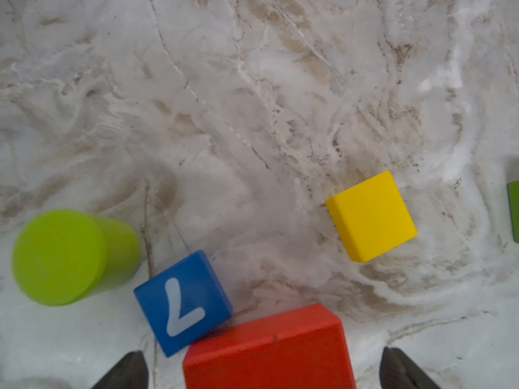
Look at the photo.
Since the lime cylinder won't move, the dark blue cube at column 185, row 304 must go to the left in the image to meet it.
If the robot picked up the red block at column 269, row 374, it would carry it to the lime cylinder by moving it to the left in the frame.
Toward the red block at column 269, row 374, the lime cylinder must move in the image in this vertical direction: down.
The way the dark blue cube at column 185, row 304 must go, vertically in the frame, to land at the red block at column 269, row 374 is down.
